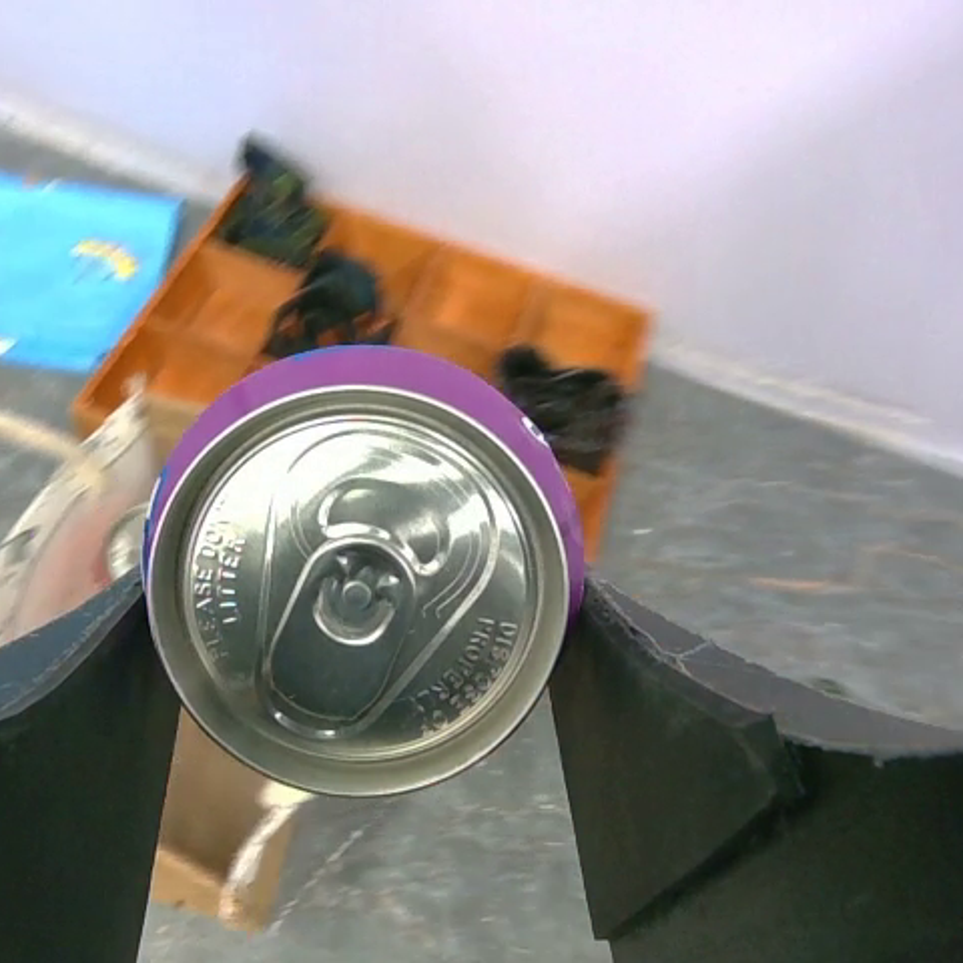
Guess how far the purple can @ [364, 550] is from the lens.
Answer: It's 99 mm away.
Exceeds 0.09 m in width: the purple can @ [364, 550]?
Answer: Nope
